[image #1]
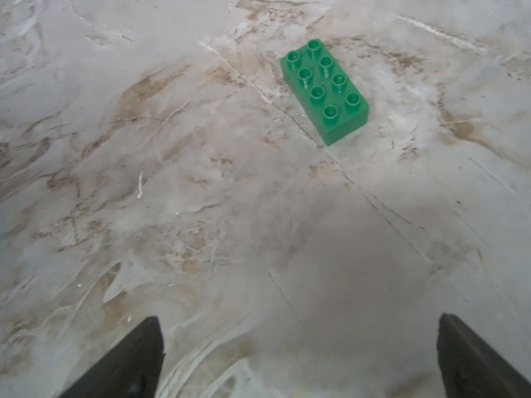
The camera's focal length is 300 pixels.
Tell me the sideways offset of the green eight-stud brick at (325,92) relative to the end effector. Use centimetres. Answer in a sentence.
Centering the tool tip on the green eight-stud brick at (325,92) calls for a sideways translation of 1.3cm right.
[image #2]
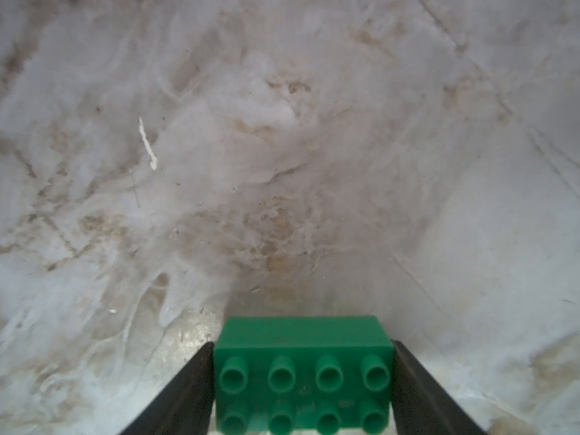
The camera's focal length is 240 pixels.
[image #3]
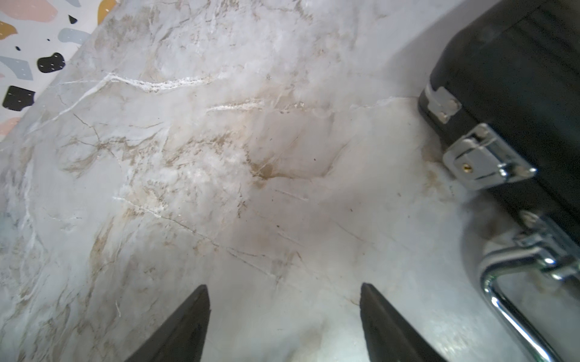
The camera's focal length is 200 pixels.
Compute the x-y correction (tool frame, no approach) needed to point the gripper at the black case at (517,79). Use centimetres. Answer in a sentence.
In the plane at right angles to the fingers, the tool must move to align with the black case at (517,79) by 8.8cm right and 8.5cm up.
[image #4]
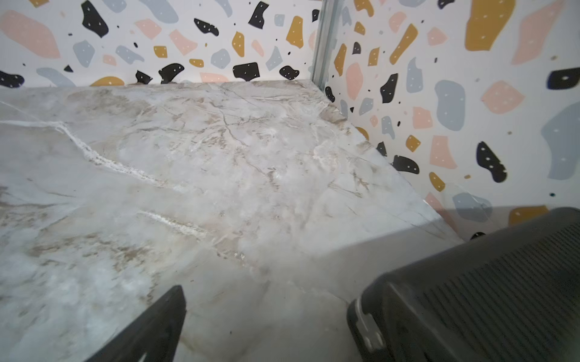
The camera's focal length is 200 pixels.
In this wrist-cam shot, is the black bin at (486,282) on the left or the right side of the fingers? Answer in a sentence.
Relative to my fingers, the black bin at (486,282) is on my right.
